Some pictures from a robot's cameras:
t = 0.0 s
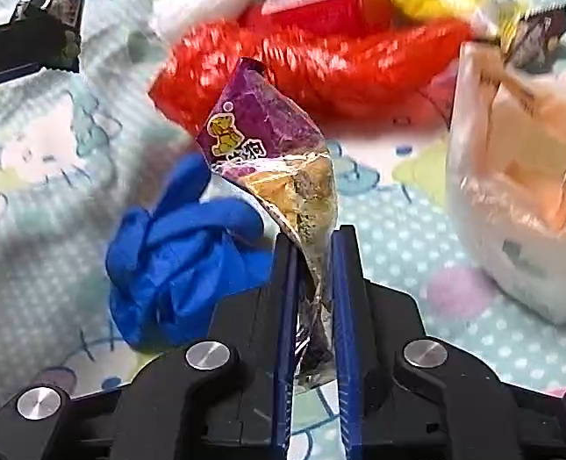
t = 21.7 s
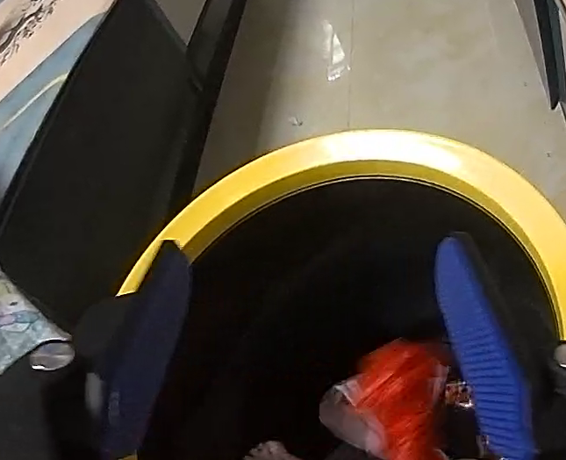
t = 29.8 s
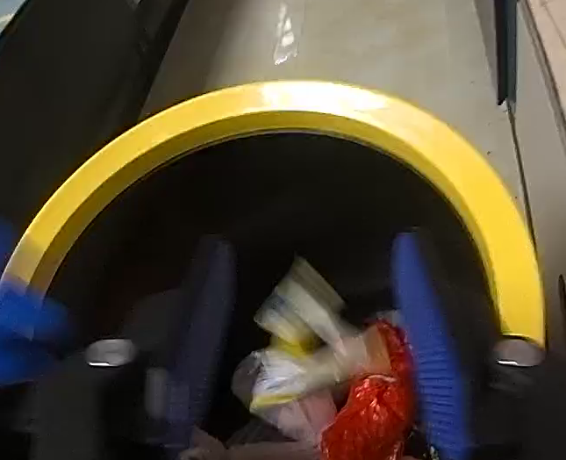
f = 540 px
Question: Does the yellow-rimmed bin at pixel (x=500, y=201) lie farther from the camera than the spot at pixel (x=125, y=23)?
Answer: nope

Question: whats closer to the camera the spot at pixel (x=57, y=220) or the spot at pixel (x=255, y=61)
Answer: the spot at pixel (x=57, y=220)

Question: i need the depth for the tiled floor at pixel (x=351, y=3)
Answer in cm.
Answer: approximately 116.4 cm

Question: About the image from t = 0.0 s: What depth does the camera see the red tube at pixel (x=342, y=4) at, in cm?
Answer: approximately 24.2 cm

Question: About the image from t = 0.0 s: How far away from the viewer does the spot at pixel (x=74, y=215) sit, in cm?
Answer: approximately 25.0 cm

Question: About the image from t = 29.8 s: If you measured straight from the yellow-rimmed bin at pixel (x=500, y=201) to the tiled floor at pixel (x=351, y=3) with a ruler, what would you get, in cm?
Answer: approximately 108.1 cm

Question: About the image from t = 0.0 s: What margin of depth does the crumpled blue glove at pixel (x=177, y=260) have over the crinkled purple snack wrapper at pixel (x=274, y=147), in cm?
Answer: approximately 5.4 cm

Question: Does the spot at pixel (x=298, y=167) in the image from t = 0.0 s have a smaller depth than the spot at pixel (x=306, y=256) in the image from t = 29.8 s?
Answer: yep

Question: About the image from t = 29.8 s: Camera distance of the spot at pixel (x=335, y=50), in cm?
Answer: approximately 108.7 cm

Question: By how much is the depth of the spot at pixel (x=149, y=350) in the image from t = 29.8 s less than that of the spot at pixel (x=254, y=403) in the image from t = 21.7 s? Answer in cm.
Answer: 29.8 cm

